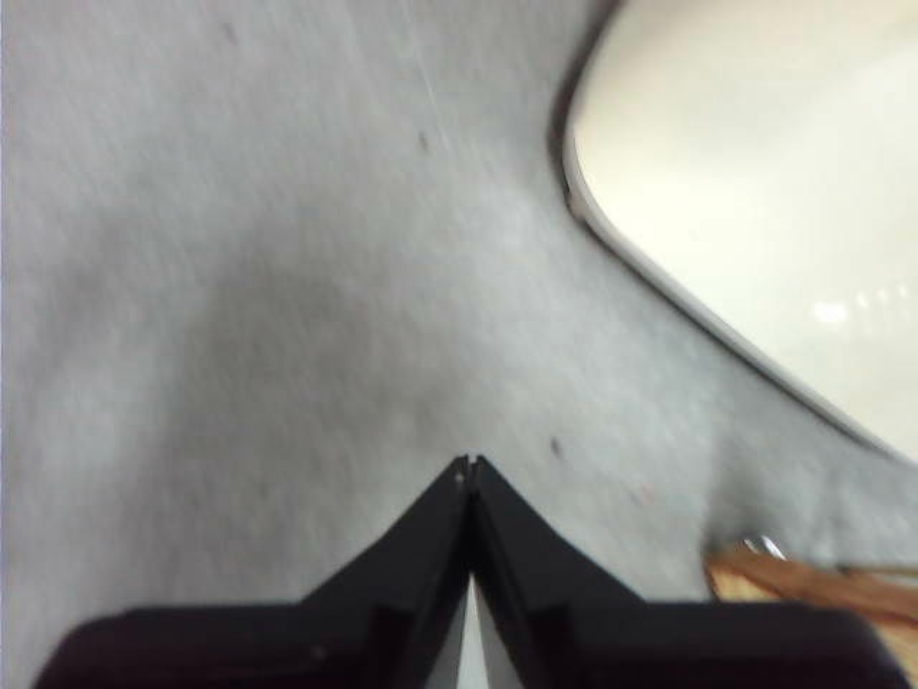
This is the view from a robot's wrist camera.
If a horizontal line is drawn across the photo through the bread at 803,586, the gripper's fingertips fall above it.
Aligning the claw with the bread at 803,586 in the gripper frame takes 11.3 centimeters right and 8.3 centimeters down.
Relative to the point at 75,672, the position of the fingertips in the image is higher.
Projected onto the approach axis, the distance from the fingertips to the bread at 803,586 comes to 6.5 centimeters.
